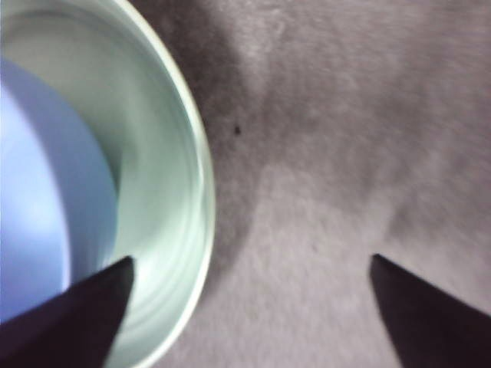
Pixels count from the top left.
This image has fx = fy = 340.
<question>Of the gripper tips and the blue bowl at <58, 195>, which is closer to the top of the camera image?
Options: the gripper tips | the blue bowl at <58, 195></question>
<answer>the blue bowl at <58, 195></answer>
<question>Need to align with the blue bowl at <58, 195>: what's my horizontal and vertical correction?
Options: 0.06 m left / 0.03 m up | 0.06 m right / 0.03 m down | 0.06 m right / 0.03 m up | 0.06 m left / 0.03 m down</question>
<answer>0.06 m left / 0.03 m up</answer>
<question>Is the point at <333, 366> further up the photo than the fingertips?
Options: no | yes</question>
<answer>no</answer>
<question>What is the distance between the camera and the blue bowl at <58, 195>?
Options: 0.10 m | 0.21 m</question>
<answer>0.10 m</answer>
